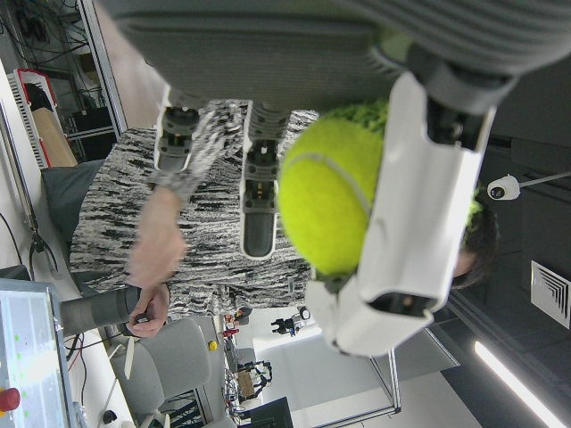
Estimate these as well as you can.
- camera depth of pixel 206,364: 218.0 cm
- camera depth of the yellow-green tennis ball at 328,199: 10.3 cm
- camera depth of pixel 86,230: 100.9 cm
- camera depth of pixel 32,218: 96.4 cm
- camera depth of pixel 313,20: 7.7 cm
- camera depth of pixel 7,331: 62.3 cm
